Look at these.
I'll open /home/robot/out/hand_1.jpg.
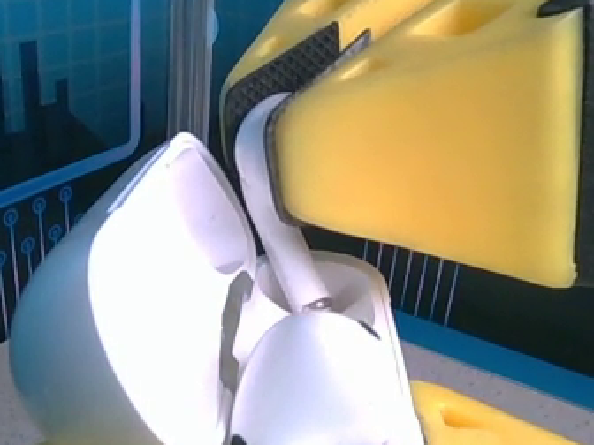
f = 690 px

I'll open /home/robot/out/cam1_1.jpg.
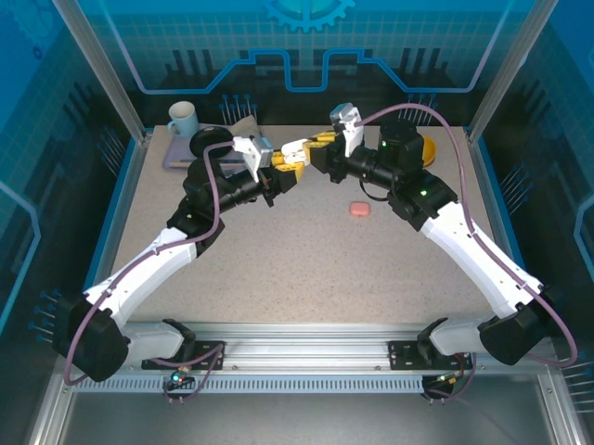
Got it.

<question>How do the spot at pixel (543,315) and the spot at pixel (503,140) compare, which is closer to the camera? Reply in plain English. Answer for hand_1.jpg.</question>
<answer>Of the spot at pixel (543,315) and the spot at pixel (503,140), the one in front from the camera's view is the spot at pixel (503,140).</answer>
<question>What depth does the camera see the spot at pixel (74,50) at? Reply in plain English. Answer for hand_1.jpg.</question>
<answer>Looking through the camera, the spot at pixel (74,50) is about 689 millimeters away.</answer>
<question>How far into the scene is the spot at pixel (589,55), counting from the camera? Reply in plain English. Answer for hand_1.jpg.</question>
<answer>The scene depth at the spot at pixel (589,55) is 74 millimeters.</answer>
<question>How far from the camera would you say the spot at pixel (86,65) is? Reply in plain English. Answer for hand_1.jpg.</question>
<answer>The spot at pixel (86,65) sits 708 millimeters from the camera.</answer>
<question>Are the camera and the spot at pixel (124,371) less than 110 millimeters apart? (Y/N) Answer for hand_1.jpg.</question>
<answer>Y</answer>
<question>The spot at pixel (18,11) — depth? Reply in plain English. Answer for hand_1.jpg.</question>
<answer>The spot at pixel (18,11) lies at roughly 615 millimeters from the camera.</answer>
